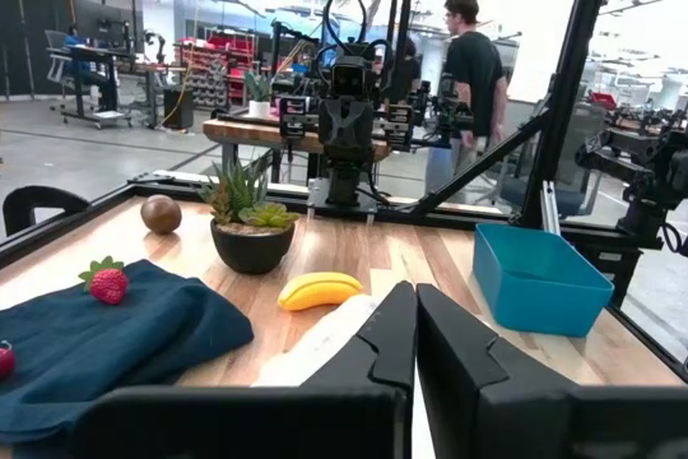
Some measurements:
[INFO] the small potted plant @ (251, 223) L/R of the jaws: left
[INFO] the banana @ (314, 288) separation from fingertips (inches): 14.0
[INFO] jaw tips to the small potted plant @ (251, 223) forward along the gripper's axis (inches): 15.2
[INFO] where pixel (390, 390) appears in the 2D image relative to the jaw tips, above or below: below
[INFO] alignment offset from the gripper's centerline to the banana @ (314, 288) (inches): left: 3.4, down: 6.1
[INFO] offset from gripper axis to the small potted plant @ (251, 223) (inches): left: 6.9, down: 4.2
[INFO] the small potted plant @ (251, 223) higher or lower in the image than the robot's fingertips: higher
